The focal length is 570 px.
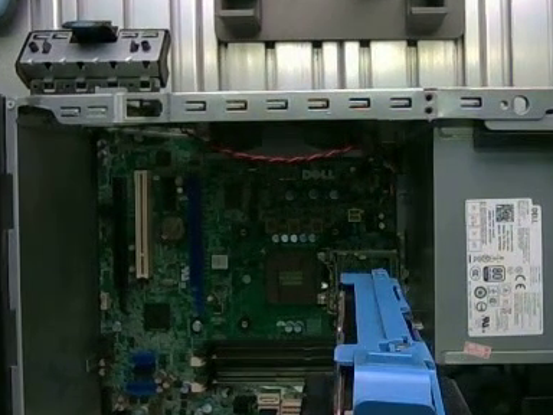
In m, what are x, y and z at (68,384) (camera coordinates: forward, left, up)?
(0.424, 0.145, -0.124)

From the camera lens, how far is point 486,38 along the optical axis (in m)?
0.455

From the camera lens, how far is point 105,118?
1.037ft

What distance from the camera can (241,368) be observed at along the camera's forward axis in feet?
1.545

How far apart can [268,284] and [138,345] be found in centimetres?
11.8

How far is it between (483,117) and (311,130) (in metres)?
0.094

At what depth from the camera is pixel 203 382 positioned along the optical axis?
1.540ft

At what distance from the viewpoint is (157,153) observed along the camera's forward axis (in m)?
0.473

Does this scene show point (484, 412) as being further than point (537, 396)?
Yes

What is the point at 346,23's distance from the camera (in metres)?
0.462

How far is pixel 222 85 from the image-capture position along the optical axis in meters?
0.485

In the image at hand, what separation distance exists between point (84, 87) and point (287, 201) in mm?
174

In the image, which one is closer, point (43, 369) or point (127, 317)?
point (43, 369)

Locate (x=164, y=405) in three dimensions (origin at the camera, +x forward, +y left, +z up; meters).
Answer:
(0.485, 0.090, -0.162)

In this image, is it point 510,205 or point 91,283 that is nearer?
point 510,205

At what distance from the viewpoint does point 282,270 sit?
464mm

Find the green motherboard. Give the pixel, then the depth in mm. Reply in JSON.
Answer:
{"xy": [257, 264], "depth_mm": 468}

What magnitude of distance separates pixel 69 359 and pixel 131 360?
67 millimetres

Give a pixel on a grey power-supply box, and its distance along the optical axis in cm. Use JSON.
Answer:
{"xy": [506, 264], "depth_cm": 30.9}
